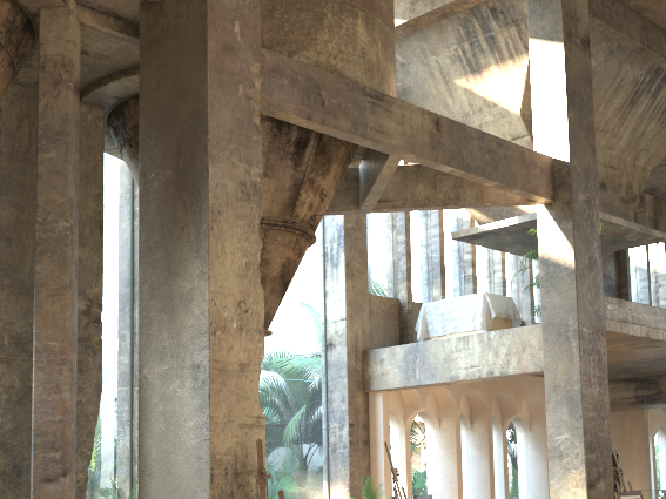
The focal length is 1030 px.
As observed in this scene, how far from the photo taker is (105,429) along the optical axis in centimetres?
4527

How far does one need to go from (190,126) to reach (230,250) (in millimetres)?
1216

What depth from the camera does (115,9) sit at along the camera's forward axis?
10.7 metres

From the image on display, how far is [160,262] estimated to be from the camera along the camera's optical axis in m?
9.68

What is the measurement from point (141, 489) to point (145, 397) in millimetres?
843

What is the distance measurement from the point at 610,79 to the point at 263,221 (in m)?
8.57

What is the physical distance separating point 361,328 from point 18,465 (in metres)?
7.54

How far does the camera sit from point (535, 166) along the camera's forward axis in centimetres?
1465

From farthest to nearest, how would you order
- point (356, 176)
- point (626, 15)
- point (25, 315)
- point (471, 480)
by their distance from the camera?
point (471, 480) > point (626, 15) > point (356, 176) > point (25, 315)

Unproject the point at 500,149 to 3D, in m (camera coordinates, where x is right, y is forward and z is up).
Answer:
(2.28, 14.12, 1.34)

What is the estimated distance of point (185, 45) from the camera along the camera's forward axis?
9.87 metres

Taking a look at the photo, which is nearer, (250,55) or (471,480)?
(250,55)

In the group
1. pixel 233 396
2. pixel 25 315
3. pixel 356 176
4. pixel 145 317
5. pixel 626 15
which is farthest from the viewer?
pixel 626 15

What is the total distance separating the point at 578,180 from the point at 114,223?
39022 millimetres

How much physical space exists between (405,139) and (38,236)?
479 centimetres

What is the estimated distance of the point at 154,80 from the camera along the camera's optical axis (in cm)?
1016

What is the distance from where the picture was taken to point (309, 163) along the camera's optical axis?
41.8 ft

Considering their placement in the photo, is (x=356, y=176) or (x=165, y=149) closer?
(x=165, y=149)

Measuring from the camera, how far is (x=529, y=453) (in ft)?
68.3

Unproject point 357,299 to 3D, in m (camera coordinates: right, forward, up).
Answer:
(0.43, 17.90, -0.88)

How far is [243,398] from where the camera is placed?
912 centimetres

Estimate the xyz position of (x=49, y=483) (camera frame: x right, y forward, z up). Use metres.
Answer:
(-2.57, 9.32, -2.12)

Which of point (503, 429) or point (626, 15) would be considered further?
point (503, 429)
